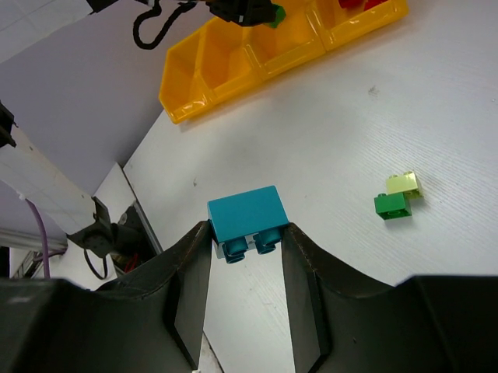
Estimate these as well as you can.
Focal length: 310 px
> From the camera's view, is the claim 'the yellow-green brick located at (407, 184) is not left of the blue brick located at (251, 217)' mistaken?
No.
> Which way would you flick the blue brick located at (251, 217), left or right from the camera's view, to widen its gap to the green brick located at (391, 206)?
Left.
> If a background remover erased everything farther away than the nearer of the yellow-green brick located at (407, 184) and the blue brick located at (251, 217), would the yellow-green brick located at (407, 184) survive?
No.
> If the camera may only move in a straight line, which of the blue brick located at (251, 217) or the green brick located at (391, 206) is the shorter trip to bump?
The blue brick.
